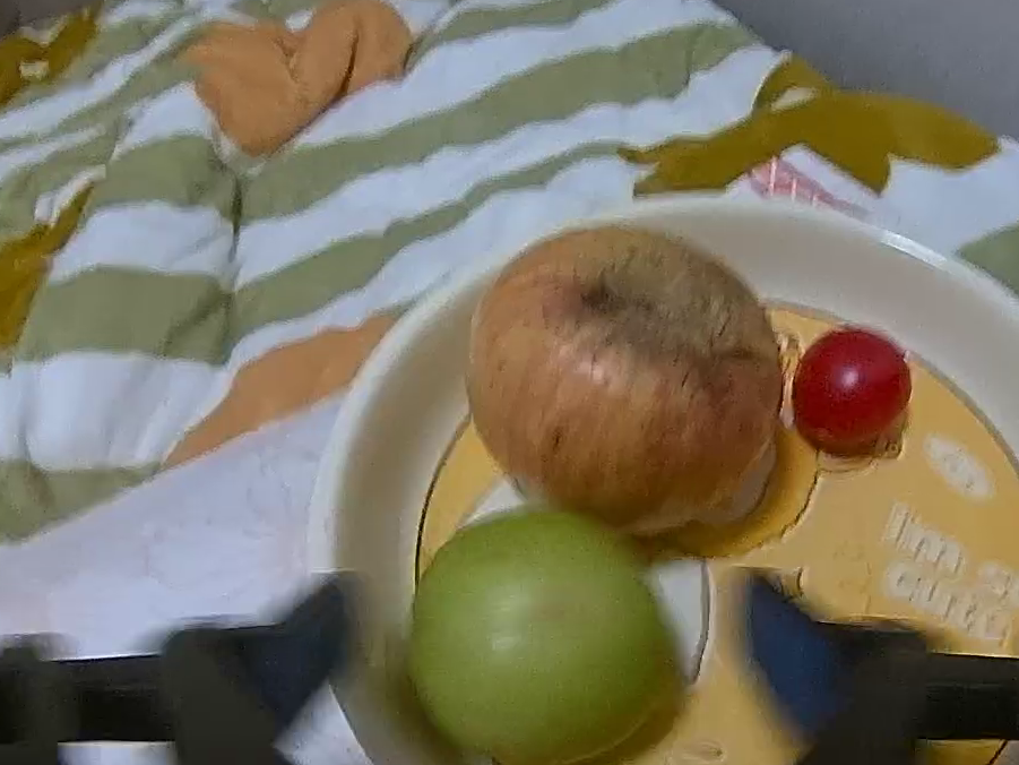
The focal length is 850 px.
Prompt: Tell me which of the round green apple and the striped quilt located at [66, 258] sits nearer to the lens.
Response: the round green apple

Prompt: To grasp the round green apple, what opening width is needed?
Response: About 4.9 cm across.

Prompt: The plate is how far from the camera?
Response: The camera is 19.8 cm from the plate.

